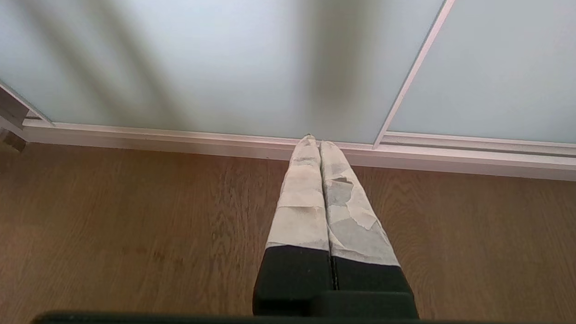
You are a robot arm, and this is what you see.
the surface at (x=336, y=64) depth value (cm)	49
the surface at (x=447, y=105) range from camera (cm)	56
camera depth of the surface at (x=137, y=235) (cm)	70
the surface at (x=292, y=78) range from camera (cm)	53
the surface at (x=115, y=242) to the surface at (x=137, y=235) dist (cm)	5
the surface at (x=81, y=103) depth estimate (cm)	66
